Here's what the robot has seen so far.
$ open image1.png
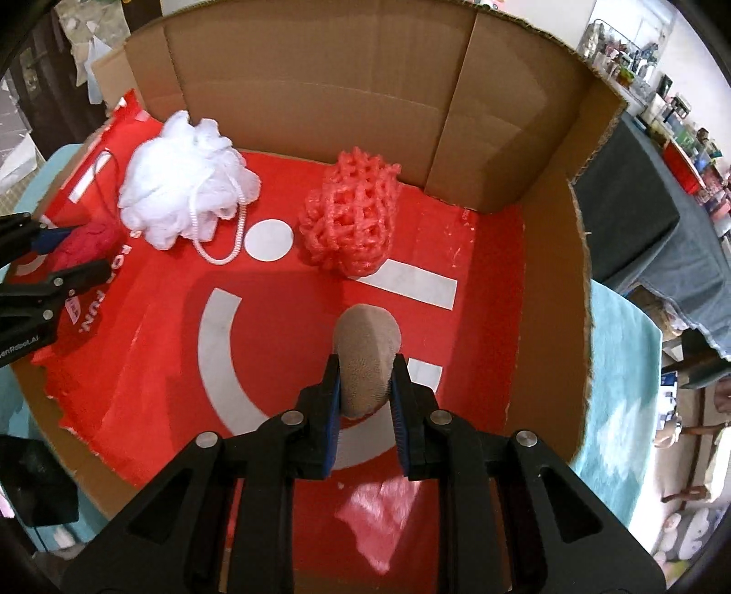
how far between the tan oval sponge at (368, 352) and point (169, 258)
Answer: 14.9 centimetres
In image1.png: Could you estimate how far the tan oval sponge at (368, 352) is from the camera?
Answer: 11.2 centimetres
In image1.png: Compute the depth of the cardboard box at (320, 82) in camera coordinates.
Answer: 13.7 centimetres
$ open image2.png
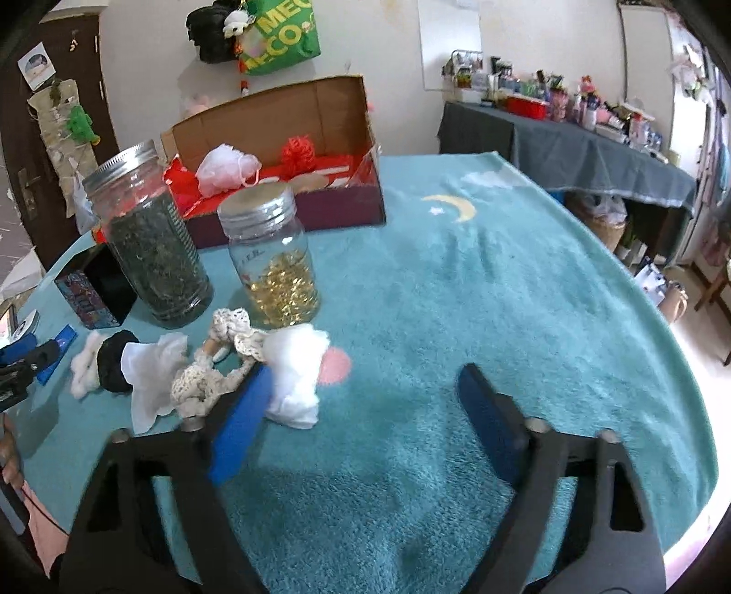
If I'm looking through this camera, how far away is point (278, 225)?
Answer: 12.9 centimetres
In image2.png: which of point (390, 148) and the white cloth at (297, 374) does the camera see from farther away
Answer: Point (390, 148)
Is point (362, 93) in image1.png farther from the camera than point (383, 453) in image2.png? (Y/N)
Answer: Y
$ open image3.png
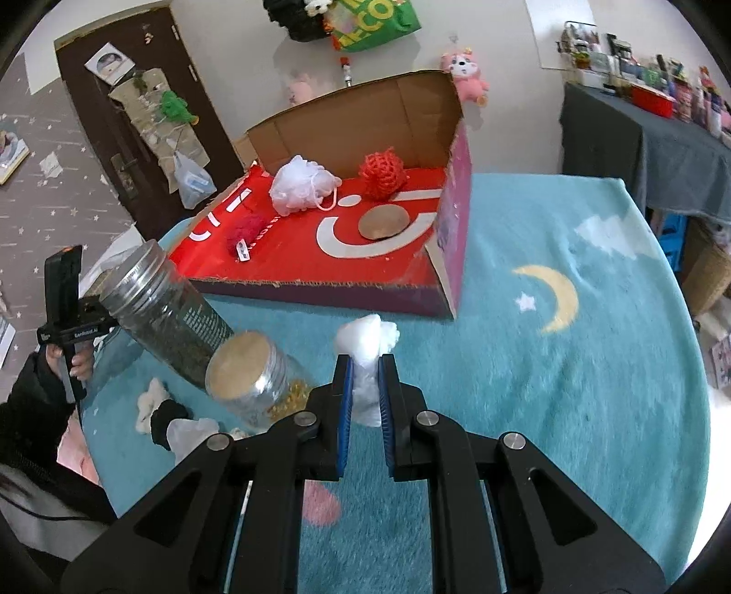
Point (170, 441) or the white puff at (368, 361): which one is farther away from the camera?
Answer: Point (170, 441)
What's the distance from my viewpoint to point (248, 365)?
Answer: 11.1 centimetres
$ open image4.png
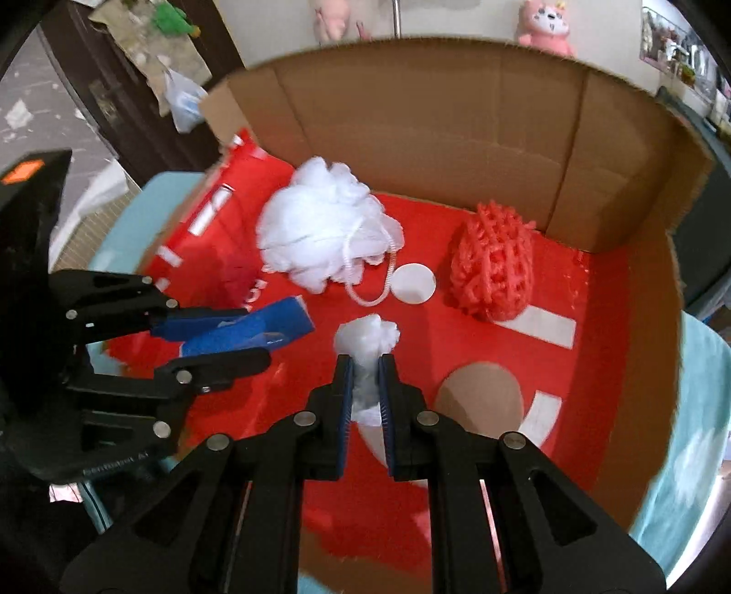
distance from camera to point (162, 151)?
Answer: 92.3 centimetres
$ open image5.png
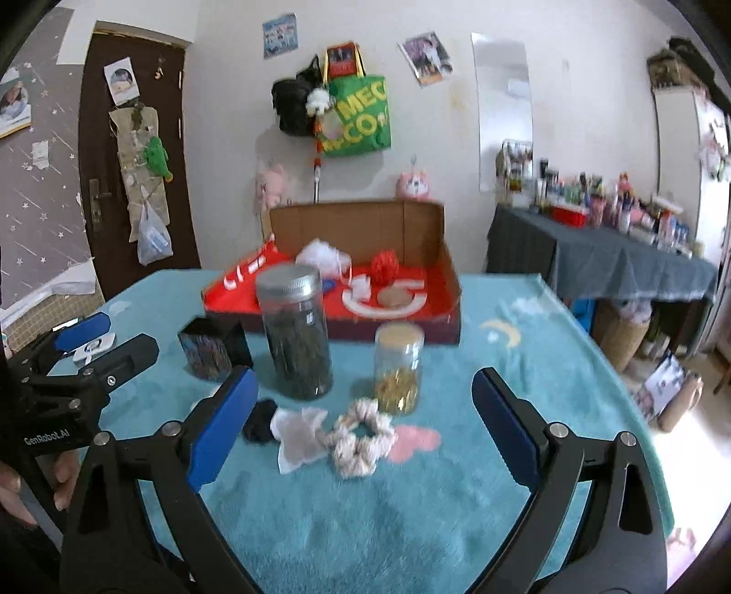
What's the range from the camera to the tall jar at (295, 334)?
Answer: 23.0 centimetres
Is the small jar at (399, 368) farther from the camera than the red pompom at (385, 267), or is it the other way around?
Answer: The red pompom
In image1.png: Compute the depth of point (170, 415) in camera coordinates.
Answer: 12.0 centimetres
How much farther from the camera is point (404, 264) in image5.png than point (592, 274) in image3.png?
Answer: 39.6 centimetres
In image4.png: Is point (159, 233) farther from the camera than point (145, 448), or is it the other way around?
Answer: Point (159, 233)
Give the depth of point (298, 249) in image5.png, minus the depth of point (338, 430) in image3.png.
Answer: 51.4 centimetres
